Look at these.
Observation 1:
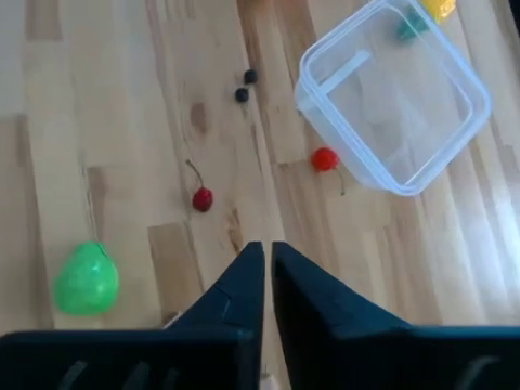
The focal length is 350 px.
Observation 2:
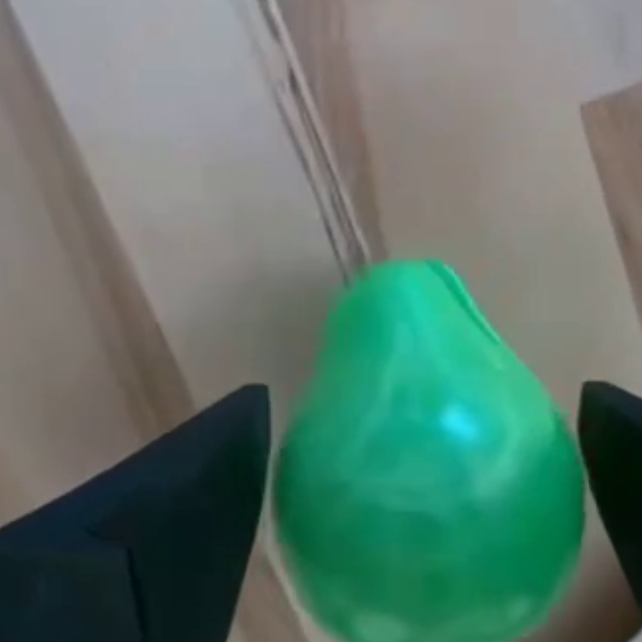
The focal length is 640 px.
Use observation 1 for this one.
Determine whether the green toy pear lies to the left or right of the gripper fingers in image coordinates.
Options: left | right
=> left
